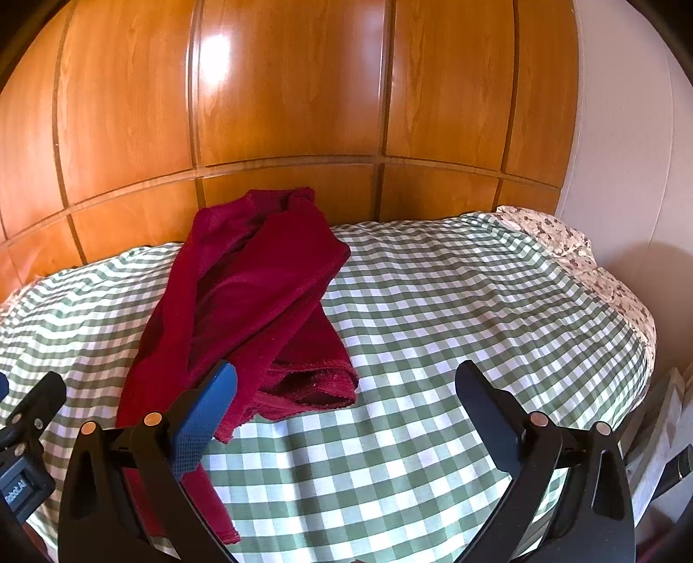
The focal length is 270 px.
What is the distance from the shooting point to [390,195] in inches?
23.31

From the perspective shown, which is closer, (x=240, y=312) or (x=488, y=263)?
(x=240, y=312)

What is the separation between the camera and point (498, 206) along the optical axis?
68.4 cm

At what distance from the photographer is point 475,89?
0.459 meters

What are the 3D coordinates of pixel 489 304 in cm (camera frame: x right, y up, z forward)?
(21.4, -2.1, 36.1)

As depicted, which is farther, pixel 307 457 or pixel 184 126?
pixel 184 126

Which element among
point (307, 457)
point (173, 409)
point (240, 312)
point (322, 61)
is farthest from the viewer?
point (322, 61)

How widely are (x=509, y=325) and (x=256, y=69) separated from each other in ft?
1.997

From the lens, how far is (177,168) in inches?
16.74

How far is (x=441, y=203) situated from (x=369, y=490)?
25.51 inches

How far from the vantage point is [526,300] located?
0.374m

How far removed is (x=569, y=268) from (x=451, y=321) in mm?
444

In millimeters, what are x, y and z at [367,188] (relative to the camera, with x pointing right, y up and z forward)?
(48, 228, 570)

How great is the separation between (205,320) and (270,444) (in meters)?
0.127

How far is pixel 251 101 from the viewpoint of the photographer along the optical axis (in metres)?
0.394

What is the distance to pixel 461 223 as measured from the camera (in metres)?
0.591

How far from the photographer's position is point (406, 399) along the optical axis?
23.0 cm

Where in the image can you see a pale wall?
(641,173)
